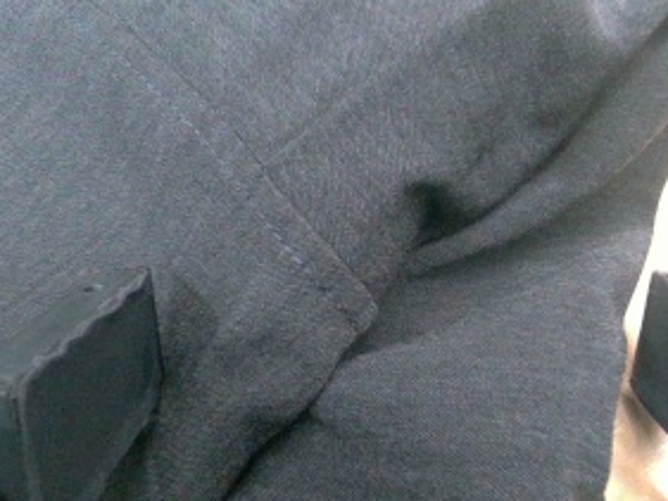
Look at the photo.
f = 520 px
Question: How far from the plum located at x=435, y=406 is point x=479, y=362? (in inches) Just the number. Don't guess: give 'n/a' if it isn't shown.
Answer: n/a

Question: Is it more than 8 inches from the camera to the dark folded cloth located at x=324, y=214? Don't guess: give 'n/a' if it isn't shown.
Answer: no

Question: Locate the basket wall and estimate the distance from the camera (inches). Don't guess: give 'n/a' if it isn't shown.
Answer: n/a

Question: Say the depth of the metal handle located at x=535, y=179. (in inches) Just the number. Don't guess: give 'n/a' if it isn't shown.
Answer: n/a

